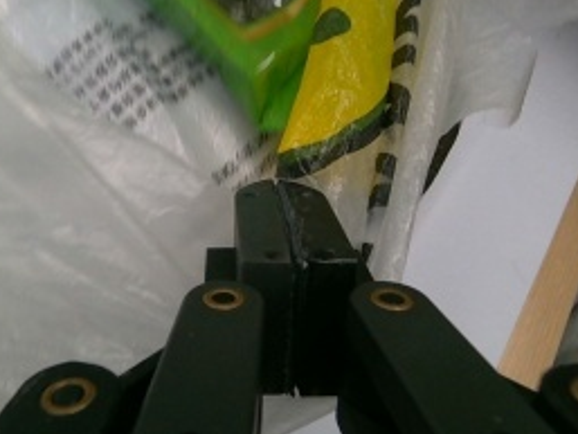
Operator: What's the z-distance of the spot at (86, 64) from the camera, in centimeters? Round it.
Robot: 13 centimeters.
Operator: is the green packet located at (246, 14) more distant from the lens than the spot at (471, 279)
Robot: No.
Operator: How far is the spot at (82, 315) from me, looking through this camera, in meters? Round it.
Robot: 0.11 meters.
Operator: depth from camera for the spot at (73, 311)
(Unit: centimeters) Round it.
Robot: 11 centimeters.
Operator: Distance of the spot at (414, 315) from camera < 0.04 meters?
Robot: No.
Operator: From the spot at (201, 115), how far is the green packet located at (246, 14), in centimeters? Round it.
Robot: 3 centimeters.
